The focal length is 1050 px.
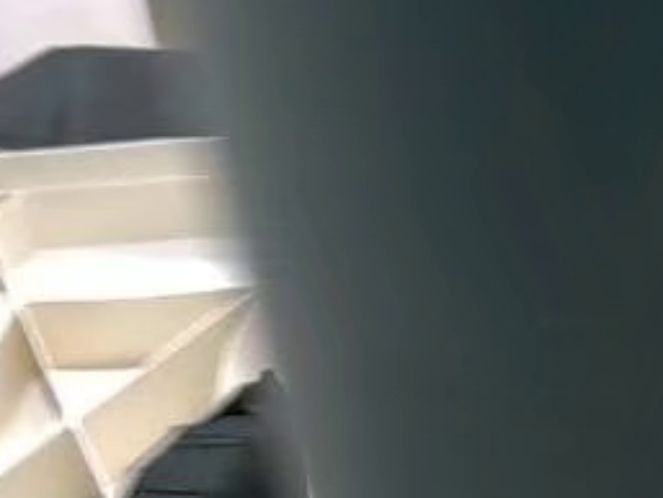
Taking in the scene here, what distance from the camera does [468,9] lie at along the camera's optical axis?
1.62 inches

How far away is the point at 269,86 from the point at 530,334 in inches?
0.65

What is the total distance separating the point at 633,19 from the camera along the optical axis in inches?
1.55

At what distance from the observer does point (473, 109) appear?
43 mm

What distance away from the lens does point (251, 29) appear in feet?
0.16

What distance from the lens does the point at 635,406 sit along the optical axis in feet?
0.15

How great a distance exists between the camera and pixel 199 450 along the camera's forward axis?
0.09 metres

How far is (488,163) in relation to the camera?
1.73 inches

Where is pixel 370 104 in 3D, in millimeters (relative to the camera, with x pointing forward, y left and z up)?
(45, -2, 6)

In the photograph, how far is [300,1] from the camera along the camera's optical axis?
0.148 ft

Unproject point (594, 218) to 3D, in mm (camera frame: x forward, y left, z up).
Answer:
(43, -11, 1)

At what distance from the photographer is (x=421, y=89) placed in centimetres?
4.4

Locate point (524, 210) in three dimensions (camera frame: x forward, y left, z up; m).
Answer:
(0.044, -0.008, 0.002)
